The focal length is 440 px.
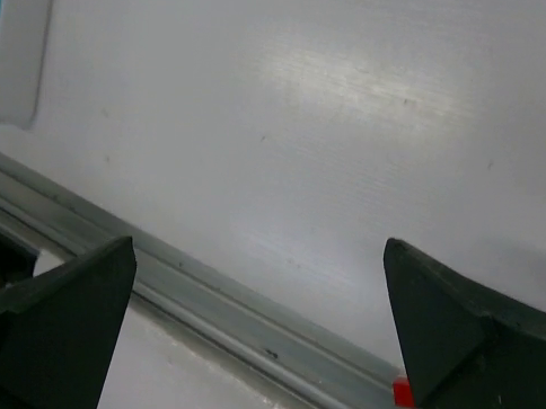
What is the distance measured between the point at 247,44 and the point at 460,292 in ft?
0.845

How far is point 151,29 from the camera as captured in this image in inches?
13.83

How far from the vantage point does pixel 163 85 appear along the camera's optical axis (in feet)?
1.150

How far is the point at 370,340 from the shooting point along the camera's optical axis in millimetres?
285

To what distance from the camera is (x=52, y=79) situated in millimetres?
419

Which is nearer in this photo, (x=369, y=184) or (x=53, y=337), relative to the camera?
(x=53, y=337)

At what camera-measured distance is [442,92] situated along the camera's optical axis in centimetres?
24.9

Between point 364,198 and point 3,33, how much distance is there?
347 millimetres

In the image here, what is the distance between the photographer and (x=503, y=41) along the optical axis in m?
0.231

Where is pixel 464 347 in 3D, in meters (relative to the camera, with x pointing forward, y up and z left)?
(0.086, -0.028, -0.037)

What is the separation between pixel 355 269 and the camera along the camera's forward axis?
11.23 inches

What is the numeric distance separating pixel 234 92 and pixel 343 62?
0.084 metres

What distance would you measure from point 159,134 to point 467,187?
9.22 inches

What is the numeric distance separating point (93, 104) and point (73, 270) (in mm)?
323

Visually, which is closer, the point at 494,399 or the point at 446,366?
the point at 494,399

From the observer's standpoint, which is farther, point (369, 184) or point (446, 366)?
point (369, 184)

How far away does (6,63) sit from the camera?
1.293 ft

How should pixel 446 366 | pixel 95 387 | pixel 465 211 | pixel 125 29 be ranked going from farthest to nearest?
1. pixel 125 29
2. pixel 465 211
3. pixel 95 387
4. pixel 446 366

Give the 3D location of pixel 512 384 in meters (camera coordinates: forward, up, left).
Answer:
(0.069, -0.028, -0.037)

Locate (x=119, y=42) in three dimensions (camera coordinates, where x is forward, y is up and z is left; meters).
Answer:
(0.371, 0.138, 0.131)

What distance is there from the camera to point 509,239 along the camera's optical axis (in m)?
0.239

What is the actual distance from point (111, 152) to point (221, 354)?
19.6 cm

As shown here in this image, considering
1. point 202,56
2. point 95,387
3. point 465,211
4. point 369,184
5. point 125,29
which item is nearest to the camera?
point 95,387
